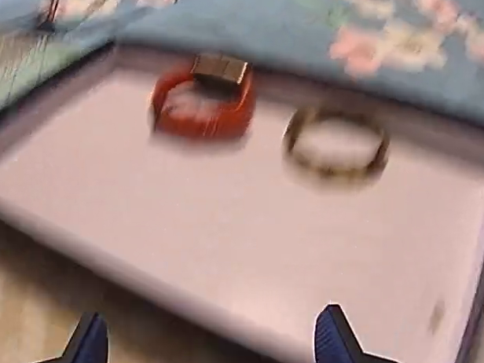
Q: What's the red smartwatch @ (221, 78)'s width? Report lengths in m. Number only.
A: 0.070
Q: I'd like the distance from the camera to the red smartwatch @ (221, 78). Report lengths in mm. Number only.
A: 317
